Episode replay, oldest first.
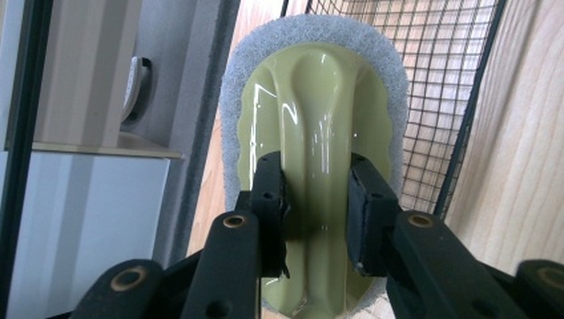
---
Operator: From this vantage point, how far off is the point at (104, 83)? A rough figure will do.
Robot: 113 cm
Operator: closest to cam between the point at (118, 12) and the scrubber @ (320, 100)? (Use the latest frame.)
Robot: the scrubber @ (320, 100)
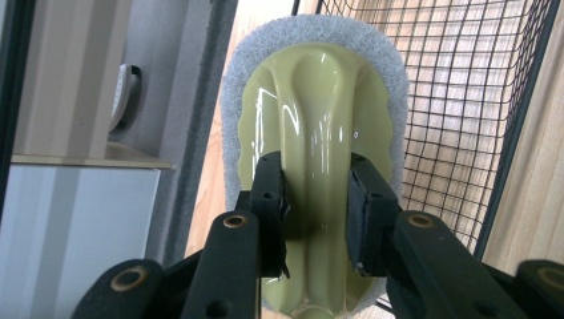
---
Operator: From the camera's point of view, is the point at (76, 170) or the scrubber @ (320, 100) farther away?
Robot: the point at (76, 170)
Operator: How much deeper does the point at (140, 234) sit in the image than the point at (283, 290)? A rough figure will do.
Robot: 122 cm
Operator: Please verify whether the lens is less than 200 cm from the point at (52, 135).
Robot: yes
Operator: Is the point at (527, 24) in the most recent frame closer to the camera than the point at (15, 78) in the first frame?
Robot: yes
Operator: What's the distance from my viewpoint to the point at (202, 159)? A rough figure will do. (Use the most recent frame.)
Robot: 132 cm
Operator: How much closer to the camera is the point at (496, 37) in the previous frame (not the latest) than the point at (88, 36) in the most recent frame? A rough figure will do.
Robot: 81 cm
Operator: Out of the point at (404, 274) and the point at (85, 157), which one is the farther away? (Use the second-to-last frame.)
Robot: the point at (85, 157)
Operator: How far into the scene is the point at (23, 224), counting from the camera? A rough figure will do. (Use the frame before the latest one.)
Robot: 102 cm
